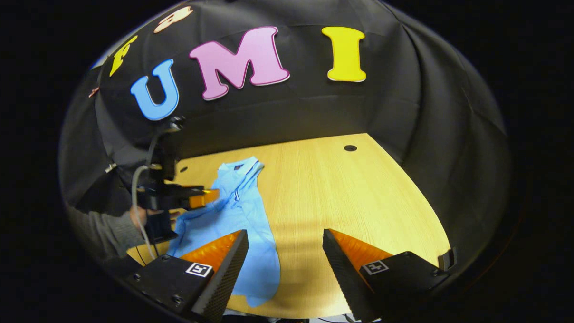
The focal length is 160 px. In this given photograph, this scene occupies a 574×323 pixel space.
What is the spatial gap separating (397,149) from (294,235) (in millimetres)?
732

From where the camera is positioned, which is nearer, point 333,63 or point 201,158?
point 333,63

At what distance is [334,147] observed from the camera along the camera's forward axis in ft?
1.967

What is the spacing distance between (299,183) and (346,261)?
361mm

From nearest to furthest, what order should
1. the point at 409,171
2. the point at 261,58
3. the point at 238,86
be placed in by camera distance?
the point at 261,58
the point at 238,86
the point at 409,171

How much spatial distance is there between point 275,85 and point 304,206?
495mm

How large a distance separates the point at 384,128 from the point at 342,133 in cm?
22.1

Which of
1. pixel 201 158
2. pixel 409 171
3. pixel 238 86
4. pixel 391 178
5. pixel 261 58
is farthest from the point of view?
pixel 201 158

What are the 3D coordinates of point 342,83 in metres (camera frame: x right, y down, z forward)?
(0.226, -0.354, 0.513)

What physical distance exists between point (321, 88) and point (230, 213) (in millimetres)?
591

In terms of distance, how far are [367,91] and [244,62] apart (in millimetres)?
512

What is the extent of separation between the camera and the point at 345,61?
0.437m

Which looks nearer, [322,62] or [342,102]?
[322,62]

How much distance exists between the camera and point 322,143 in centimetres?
64.7

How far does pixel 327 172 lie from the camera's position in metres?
0.463

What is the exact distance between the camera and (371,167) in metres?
0.437

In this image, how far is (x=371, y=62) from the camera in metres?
0.419

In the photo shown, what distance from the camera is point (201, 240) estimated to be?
291 millimetres

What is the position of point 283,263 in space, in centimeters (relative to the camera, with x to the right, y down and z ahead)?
(-0.5, 21.6, 22.8)

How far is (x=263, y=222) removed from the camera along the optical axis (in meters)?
0.328

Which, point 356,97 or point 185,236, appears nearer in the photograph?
point 185,236

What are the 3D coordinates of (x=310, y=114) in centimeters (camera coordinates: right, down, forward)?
(9.9, -22.6, 62.2)

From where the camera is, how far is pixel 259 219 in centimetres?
34.0
